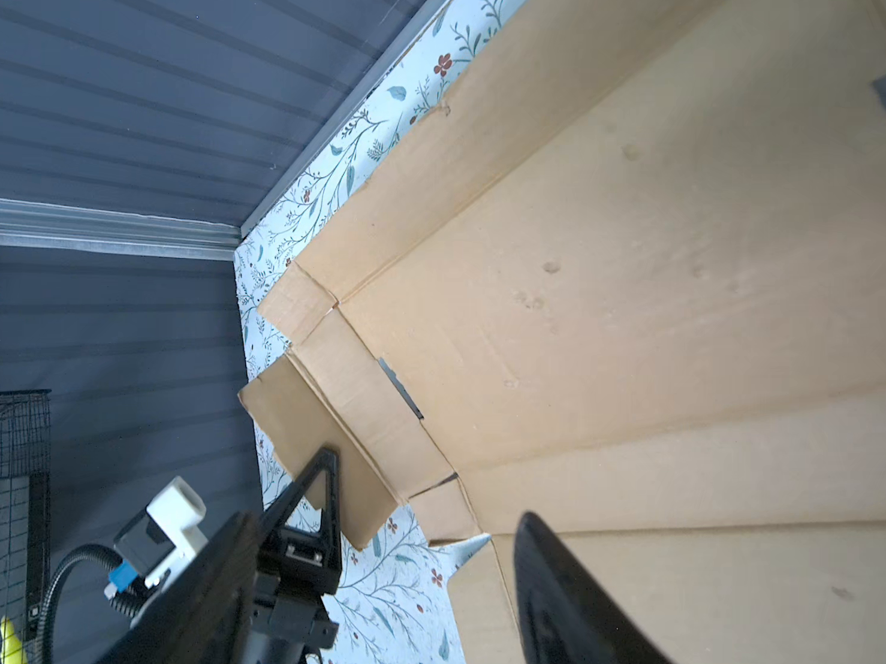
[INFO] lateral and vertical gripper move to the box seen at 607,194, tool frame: right by 0.120 meters; up by 0.040 meters
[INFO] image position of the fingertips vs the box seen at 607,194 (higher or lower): lower
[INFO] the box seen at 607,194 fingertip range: 0.197 meters
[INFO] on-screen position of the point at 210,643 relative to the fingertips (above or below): below
